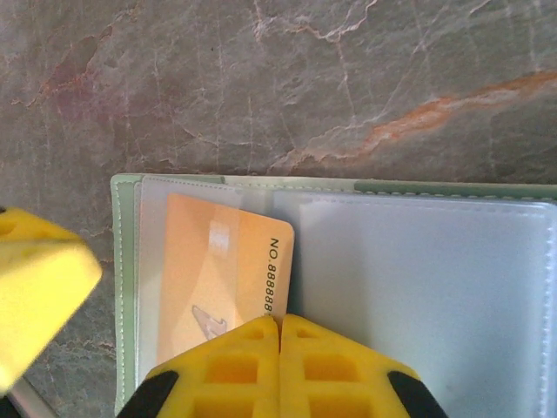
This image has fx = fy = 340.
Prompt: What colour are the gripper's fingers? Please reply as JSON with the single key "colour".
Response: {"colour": "yellow"}

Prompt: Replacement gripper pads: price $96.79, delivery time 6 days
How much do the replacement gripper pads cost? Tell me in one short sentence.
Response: The replacement gripper pads cost $96.79.

Prompt: Which object has the greater depth, the orange card at (213, 271) or point (431, 337)?
Response: the orange card at (213, 271)

Prompt: Let me check the distance from the open card holder at (435, 279) to the orange card at (213, 271).
Response: about 6.4 cm

Prompt: Need depth of point (328, 180) from the camera.
Response: about 9.1 cm

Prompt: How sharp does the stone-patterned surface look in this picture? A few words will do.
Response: Fairly sharp and clear

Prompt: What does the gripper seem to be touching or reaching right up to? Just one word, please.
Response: Card

Prompt: What is the distance between point (416, 267) and point (328, 180), measured point to point?
Response: about 3.1 cm

